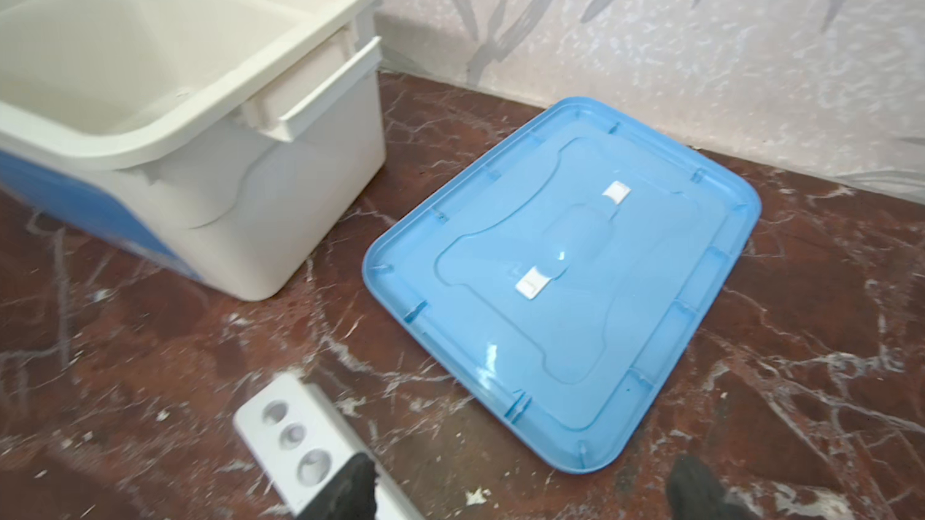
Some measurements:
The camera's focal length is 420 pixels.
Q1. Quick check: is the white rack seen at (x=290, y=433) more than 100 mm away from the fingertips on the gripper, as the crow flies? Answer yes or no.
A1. Yes.

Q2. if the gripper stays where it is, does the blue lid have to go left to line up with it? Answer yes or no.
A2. Yes.

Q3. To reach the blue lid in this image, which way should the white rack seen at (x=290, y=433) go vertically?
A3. Up.

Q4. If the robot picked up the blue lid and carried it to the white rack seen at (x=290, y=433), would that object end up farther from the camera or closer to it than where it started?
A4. Closer.

